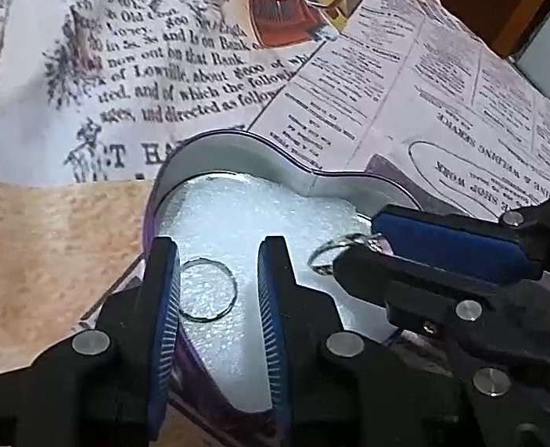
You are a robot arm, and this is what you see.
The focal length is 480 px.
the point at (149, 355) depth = 0.08 meters
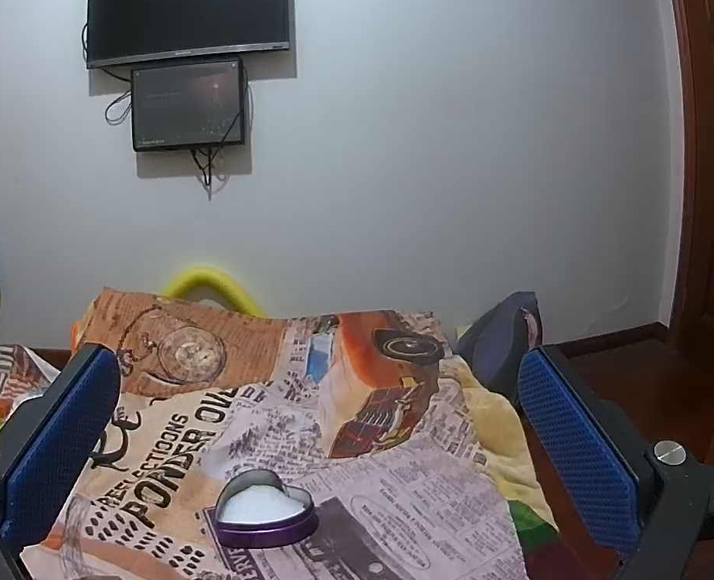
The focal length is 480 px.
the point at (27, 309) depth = 1.59 meters
